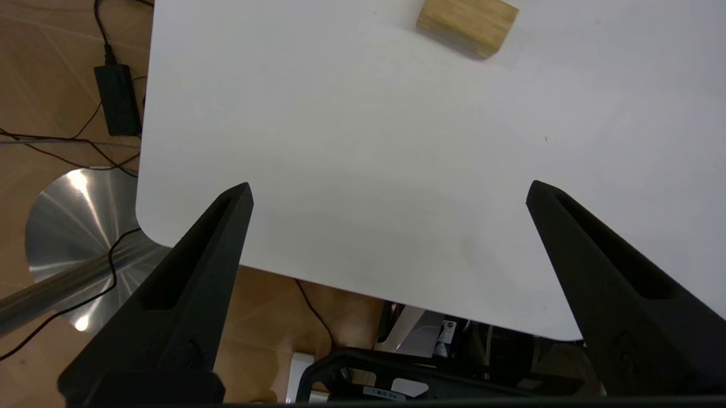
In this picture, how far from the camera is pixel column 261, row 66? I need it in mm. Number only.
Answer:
285
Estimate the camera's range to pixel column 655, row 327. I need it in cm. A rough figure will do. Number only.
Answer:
7
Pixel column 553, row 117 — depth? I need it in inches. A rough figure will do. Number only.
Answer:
11
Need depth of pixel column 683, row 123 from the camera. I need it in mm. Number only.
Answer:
277
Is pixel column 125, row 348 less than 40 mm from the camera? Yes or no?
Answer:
No.
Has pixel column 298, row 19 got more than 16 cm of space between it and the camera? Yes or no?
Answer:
Yes.
